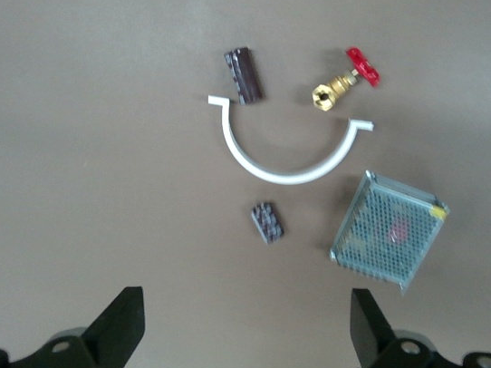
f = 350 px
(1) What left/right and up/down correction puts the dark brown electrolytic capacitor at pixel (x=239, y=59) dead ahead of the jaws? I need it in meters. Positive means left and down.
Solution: (+0.024, -0.172)
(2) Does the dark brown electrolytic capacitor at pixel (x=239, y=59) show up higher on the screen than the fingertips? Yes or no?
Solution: Yes
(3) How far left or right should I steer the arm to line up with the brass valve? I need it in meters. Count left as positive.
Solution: -0.076
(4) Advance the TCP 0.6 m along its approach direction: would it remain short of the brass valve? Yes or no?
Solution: No
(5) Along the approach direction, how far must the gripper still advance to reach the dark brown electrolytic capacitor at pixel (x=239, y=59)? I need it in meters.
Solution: 0.254
